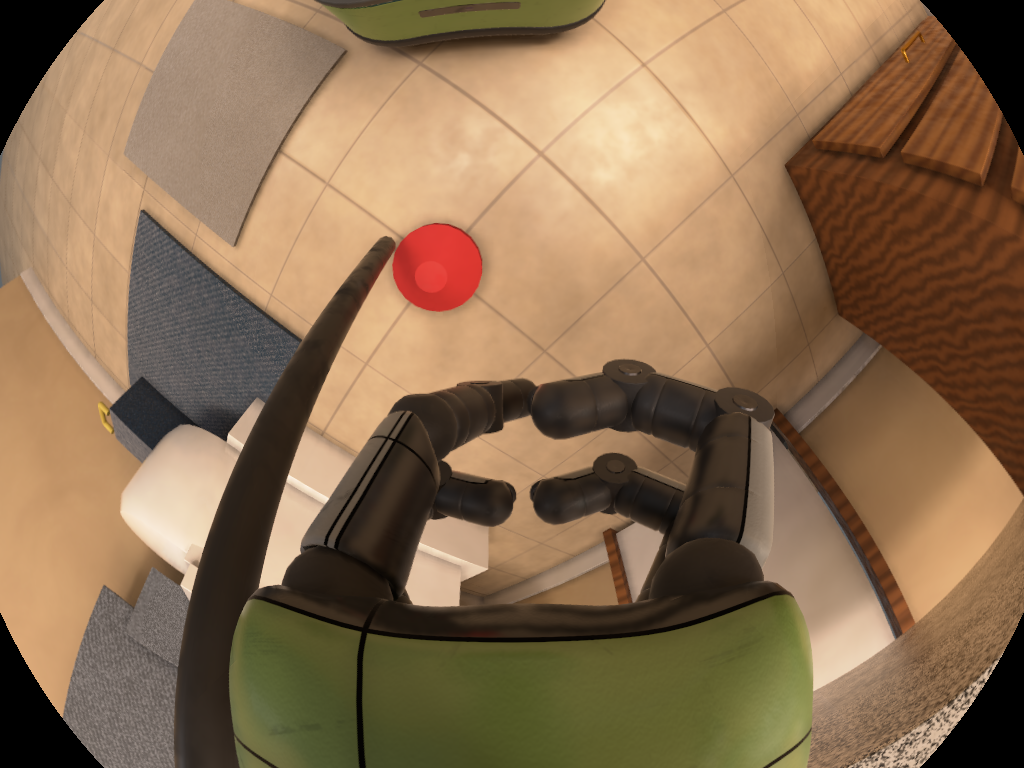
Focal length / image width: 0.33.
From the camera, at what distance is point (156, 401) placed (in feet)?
2.388

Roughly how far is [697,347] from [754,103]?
2.063 feet

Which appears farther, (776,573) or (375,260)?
(776,573)

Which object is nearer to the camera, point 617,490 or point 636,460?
point 617,490

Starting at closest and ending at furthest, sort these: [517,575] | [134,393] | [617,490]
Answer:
[617,490] < [134,393] < [517,575]

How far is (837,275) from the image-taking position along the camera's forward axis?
0.585m

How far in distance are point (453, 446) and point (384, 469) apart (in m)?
0.028

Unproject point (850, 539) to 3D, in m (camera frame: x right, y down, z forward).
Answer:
(0.960, 0.441, 0.535)

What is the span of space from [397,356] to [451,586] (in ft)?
2.298

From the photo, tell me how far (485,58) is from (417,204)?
12.66 inches

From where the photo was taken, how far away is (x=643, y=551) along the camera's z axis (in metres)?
1.042

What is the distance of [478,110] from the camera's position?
0.471 metres

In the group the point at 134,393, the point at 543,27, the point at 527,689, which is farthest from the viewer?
the point at 134,393

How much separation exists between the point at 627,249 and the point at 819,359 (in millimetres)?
822

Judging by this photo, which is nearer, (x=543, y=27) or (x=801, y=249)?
(x=543, y=27)

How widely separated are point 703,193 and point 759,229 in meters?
0.185

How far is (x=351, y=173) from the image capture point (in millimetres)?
518

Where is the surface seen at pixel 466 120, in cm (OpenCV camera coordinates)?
(-8.3, -48.0, 48.1)

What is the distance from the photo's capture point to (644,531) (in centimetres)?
109.2

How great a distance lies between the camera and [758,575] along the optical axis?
0.112 ft

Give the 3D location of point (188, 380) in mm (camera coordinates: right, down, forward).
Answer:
(-1044, -11, 735)

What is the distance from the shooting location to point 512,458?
947mm

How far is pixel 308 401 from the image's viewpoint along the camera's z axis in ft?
0.698
